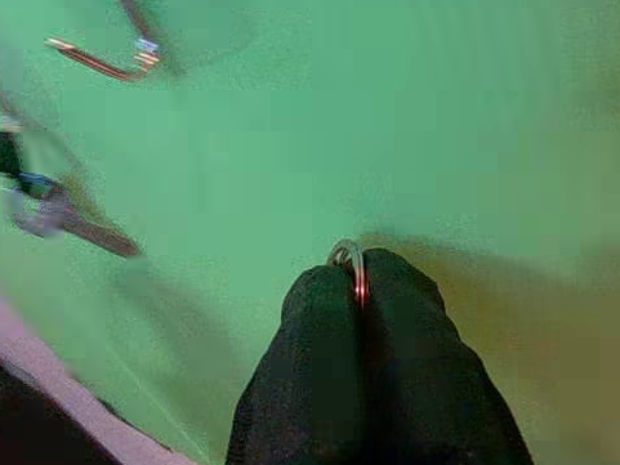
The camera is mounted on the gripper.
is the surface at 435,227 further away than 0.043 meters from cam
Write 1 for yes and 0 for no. 1
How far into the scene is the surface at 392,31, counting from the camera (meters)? 0.074 meters
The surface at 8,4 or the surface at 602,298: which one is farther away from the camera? the surface at 8,4
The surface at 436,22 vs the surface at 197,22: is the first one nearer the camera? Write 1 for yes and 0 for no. 1
